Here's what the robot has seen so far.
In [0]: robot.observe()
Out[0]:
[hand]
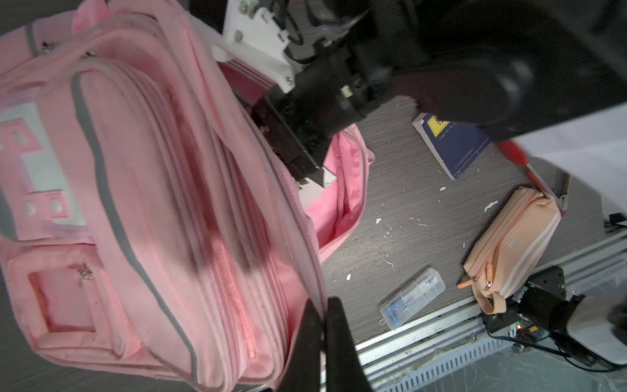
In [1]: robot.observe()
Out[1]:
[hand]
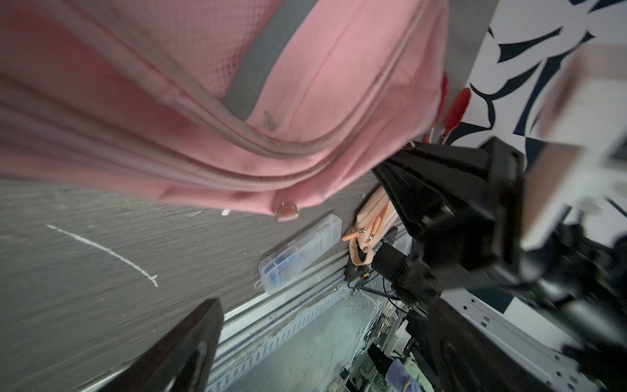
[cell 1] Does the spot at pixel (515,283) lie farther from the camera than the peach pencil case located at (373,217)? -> no
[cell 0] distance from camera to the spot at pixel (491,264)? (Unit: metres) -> Depth: 0.39 m.
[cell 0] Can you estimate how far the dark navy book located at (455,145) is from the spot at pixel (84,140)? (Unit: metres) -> 0.46 m
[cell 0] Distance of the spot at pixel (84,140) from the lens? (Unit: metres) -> Close to 0.11 m.
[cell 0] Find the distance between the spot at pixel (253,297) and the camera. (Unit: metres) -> Roughly 0.11 m from the viewpoint.
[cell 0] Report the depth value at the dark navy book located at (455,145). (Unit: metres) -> 0.39 m from the camera.
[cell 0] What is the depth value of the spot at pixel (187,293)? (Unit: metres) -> Roughly 0.12 m.
